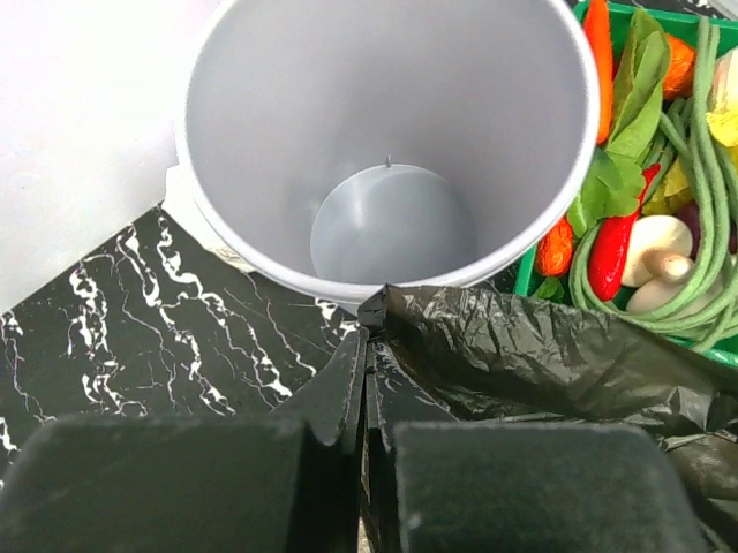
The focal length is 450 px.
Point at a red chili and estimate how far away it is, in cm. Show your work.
Location: (608, 254)
Edges: (603, 223), (631, 232)
Size in the image = sqrt((631 - 603)^2 + (232 - 223)^2) = 29 px
True size: about 2.7 cm
Depth = focal length * true size / size in the image = 450 * 2.7 / 29 = 41.9 cm
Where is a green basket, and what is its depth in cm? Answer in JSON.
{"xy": [680, 25], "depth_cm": 48.4}
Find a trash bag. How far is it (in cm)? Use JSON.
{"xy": [498, 356], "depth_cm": 15.2}
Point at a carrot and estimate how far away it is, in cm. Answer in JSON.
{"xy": [601, 29], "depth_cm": 47.6}
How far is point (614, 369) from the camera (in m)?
0.153
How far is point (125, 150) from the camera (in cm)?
46.2
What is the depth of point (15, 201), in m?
0.426
